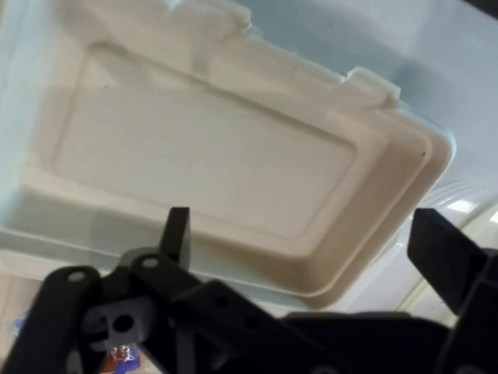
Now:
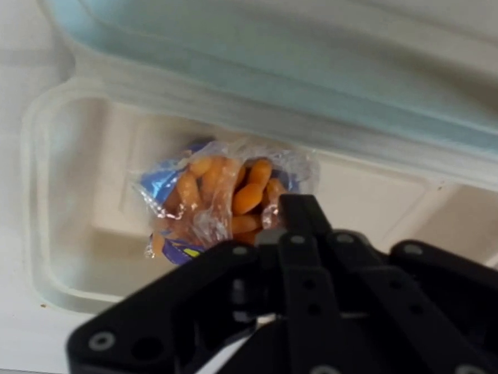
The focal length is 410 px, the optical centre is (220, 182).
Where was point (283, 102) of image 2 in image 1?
hidden
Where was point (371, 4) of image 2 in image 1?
hidden
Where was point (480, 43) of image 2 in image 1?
[246, 232]
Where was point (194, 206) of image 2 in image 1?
hidden
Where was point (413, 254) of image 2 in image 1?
on the gripper
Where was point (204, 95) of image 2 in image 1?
hidden
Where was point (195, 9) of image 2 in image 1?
[63, 211]
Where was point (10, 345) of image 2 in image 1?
out of view
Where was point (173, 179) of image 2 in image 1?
hidden
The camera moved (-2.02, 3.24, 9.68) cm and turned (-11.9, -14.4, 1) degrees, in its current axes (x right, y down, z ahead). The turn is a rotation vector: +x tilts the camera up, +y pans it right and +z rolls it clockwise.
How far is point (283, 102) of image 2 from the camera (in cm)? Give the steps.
Match in image 1: hidden, so can't triangulate
Depth ≈ 15.9 cm
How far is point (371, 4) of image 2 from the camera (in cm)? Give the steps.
Match in image 1: hidden, so can't triangulate
Depth ≈ 15.7 cm
